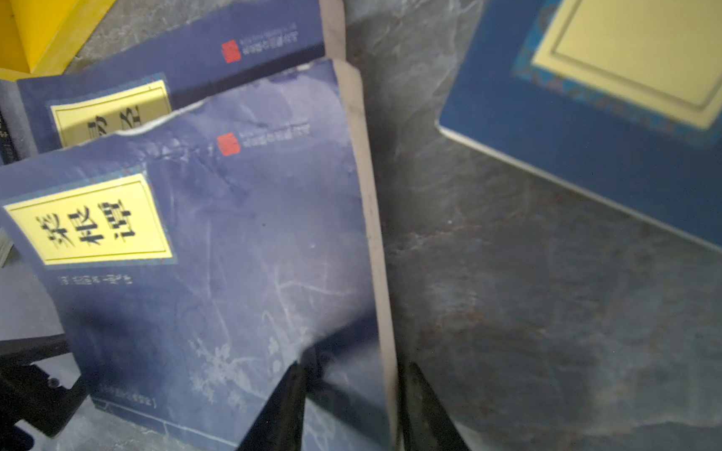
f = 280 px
Give me the depth of point (217, 345). In centimeters, please. Format: JSON -> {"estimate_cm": 10.8}
Report the depth value at point (183, 73). In centimeters, please. Format: JSON -> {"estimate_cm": 10.2}
Estimate the distance that separates point (556, 190) and point (236, 392). In centimeters, please. Format: JSON -> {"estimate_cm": 12.6}
